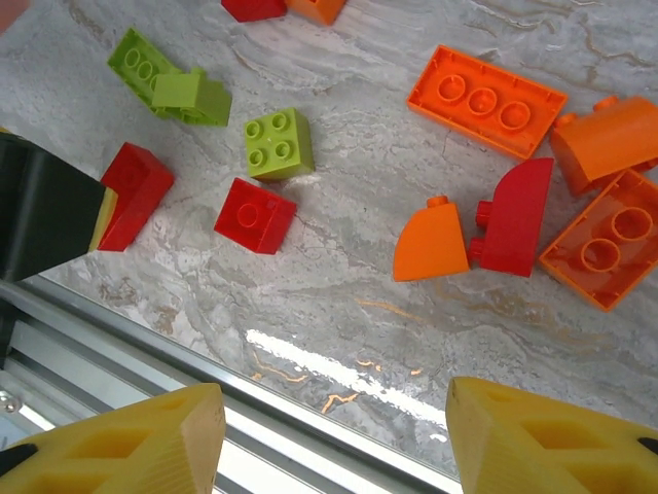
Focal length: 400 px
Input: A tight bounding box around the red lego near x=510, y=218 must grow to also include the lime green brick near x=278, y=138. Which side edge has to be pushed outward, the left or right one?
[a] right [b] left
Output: b
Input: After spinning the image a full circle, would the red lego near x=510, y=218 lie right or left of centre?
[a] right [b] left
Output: a
